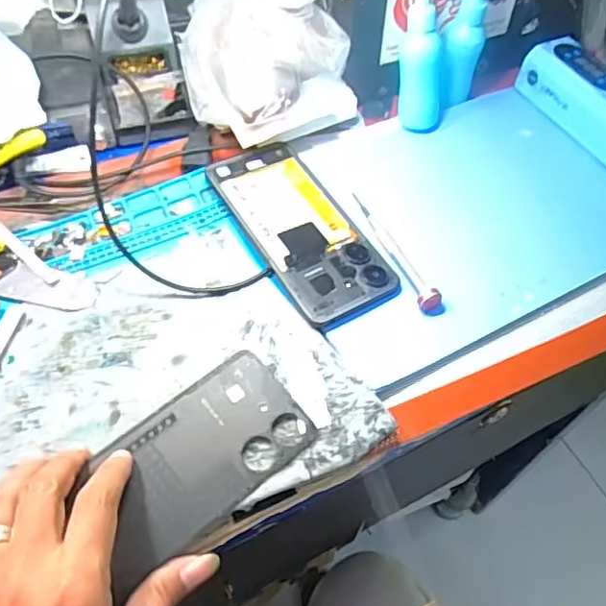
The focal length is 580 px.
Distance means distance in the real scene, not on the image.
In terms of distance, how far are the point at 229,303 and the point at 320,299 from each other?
6.5 cm

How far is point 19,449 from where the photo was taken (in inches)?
14.00

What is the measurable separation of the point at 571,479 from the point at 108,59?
3.917ft

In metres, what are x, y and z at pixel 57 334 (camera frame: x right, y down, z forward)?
(-0.165, 0.021, 0.398)

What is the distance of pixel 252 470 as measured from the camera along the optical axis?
1.137 feet

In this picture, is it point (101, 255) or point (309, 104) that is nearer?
point (101, 255)

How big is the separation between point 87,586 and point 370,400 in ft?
0.606

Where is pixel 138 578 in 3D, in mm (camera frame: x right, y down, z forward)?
(-89, 150, 318)

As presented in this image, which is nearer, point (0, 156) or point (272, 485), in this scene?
point (272, 485)

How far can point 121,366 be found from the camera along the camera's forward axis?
0.389 m

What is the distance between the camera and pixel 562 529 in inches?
51.51

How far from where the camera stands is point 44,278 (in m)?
0.421

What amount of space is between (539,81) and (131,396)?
0.450 meters

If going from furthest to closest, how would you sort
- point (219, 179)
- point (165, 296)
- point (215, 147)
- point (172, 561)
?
point (215, 147), point (219, 179), point (165, 296), point (172, 561)

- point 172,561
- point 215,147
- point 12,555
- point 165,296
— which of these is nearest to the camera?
point 12,555

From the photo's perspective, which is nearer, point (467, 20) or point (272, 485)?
point (272, 485)

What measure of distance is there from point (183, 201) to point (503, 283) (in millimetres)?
255

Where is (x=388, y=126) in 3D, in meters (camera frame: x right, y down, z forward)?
(0.078, -0.161, 0.532)

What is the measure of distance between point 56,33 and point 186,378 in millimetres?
361

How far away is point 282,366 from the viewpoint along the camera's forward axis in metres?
0.386

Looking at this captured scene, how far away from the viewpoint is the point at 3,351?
0.387 meters

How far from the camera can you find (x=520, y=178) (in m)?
0.514

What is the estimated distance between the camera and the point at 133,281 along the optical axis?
423 mm
